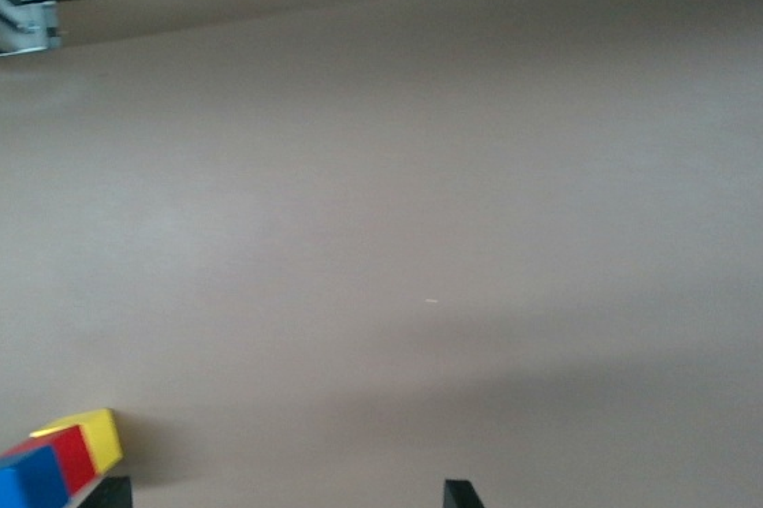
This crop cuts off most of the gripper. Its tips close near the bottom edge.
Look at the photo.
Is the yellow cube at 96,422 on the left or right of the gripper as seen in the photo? Left
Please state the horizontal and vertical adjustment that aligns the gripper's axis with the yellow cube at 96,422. 0.199 m to the left / 0.088 m down
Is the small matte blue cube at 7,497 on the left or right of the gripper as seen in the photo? Left
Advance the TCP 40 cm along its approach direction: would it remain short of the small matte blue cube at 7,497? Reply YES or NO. NO
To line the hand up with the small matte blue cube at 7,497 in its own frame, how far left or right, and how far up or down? 0.211 m to the left / 0.100 m down
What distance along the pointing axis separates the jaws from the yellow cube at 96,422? 0.311 m
